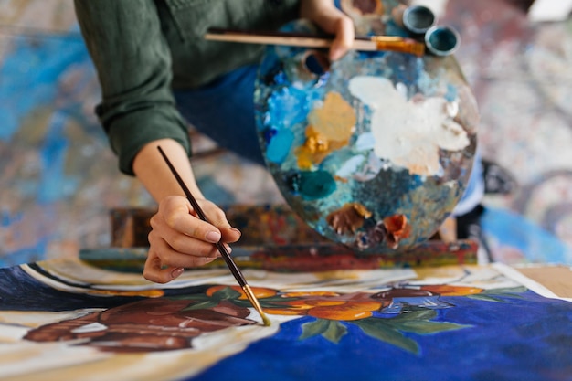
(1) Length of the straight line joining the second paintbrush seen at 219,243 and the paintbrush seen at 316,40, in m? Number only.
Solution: 0.329
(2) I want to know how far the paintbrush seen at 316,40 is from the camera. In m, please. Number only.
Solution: 1.012
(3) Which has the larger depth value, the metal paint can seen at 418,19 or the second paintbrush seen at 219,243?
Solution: metal paint can
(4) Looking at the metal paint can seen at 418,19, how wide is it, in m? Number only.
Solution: 0.042
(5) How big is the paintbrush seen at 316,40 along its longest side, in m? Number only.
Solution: 0.273
